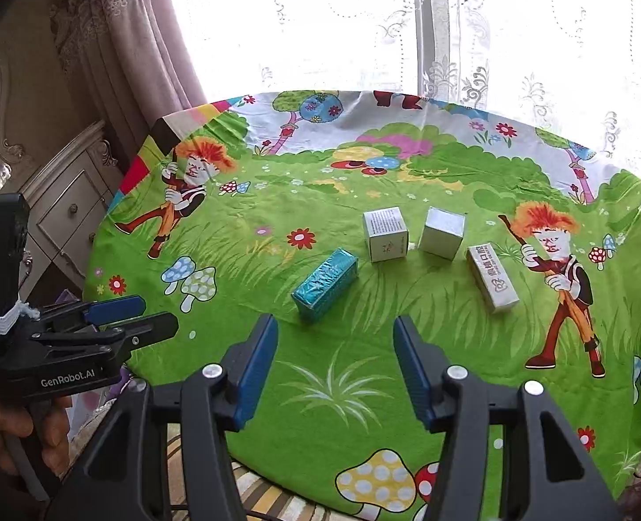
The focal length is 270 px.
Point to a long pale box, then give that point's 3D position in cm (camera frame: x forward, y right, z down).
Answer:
(492, 277), at (23.7, 17.4, 2.0)

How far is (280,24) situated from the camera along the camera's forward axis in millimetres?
455

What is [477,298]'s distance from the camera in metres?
0.24

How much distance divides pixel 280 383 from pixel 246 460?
3.25 inches

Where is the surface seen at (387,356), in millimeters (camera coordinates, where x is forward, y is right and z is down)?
(227, 59, 87)

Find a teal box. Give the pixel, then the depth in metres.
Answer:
(326, 289), 0.247 metres

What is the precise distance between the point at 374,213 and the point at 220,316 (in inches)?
8.01

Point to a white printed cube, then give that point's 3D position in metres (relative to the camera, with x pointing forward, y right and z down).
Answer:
(385, 233), at (0.265, 0.065, -0.027)

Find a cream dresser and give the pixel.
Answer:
(62,207)

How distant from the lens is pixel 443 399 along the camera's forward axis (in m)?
0.07

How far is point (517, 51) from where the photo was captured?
296 millimetres

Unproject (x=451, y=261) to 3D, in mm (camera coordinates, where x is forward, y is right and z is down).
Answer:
(277, 146, 2)

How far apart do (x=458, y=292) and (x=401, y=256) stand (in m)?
0.07

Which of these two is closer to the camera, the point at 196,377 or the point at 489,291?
the point at 196,377

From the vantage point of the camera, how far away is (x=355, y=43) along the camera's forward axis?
0.47m

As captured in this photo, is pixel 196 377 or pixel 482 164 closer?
pixel 196 377

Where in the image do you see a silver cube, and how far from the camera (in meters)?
(444, 233), 0.257 meters

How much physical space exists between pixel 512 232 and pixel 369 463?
0.32 m

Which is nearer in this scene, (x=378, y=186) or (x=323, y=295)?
(x=323, y=295)

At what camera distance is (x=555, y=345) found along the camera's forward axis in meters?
0.19

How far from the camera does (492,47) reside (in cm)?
32.0

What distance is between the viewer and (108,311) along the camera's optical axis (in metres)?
0.17
